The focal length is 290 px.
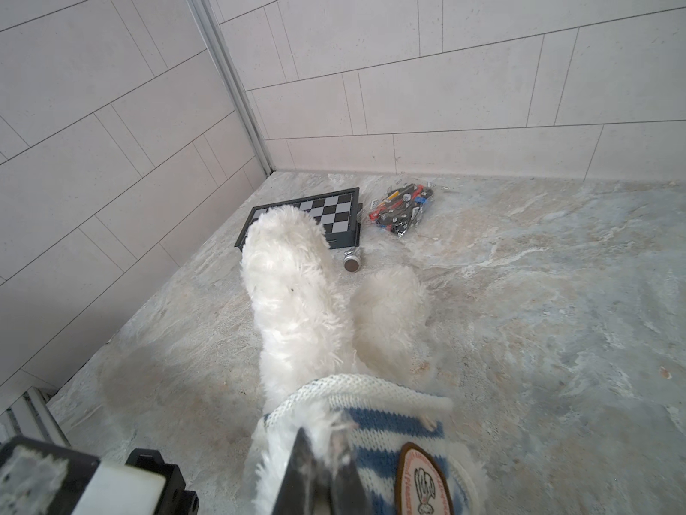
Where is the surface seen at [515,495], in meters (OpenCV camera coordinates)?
(0.153, 0.201, 0.264)

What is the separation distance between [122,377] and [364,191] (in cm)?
57.1

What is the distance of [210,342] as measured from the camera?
0.463 m

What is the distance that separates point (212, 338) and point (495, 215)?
0.512m

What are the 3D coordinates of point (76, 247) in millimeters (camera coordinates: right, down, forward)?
(-527, -19, 524)

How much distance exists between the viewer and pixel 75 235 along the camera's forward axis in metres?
0.520

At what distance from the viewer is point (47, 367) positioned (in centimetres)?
50.3

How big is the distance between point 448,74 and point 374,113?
0.155 meters

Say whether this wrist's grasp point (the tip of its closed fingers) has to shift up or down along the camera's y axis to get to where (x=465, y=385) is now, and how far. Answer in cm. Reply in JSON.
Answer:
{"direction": "down", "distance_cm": 8.1}

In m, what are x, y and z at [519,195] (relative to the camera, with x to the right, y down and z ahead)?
(0.294, -0.095, 0.532)

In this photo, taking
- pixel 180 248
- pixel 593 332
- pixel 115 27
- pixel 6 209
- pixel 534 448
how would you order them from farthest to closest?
1. pixel 180 248
2. pixel 115 27
3. pixel 6 209
4. pixel 593 332
5. pixel 534 448

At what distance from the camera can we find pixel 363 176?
0.691 m

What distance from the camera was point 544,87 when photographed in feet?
1.615

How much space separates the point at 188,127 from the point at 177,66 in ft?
0.376

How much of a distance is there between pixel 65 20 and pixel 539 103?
31.52 inches

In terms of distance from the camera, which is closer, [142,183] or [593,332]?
[593,332]

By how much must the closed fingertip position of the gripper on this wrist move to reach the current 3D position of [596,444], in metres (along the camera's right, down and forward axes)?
(0.241, 0.104, 0.190)

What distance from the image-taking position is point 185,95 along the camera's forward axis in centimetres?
66.4

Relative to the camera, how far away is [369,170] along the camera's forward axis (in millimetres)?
735

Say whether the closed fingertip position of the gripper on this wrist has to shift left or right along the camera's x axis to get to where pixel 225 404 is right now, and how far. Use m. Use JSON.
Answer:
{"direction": "left", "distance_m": 0.155}

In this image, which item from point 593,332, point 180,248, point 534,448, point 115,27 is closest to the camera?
point 534,448

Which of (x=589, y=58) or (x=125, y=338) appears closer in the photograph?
(x=589, y=58)

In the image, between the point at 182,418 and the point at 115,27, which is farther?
the point at 115,27

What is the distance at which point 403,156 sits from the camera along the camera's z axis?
2.199ft

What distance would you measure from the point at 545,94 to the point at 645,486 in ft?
1.565

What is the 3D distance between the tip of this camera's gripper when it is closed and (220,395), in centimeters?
36.9

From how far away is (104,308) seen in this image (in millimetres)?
574
